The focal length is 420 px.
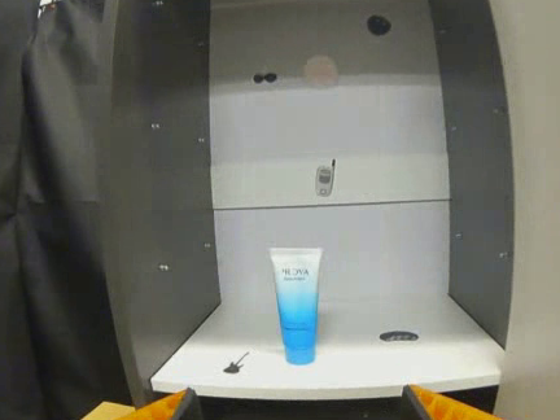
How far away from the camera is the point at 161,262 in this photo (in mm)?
421

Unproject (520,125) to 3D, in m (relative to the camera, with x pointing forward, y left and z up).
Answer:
(0.286, -0.185, 0.077)

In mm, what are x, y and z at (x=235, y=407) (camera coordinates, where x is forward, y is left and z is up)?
(588, 74, -348)

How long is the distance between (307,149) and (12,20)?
109.6 cm

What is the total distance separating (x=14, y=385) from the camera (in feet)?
2.646

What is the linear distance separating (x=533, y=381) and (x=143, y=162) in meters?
0.409

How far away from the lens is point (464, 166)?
49.6cm

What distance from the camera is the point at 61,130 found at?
3.188 feet

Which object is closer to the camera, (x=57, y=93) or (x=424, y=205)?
(x=424, y=205)

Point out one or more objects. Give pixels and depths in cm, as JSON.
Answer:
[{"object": "dark grey cabinet", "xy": [161, 161], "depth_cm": 43.9}, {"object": "white-and-blue tube", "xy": [297, 302], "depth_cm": 39.4}]

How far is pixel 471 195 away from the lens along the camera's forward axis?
0.476 m

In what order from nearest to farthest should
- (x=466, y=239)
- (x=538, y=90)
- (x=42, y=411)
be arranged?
(x=538, y=90)
(x=466, y=239)
(x=42, y=411)

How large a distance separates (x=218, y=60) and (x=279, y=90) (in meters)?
0.115

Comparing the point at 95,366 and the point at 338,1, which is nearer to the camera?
the point at 338,1

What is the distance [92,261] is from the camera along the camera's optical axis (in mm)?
926

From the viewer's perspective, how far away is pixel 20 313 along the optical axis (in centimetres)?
88.0

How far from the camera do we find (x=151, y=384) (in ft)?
1.156

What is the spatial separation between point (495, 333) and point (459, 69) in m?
0.364
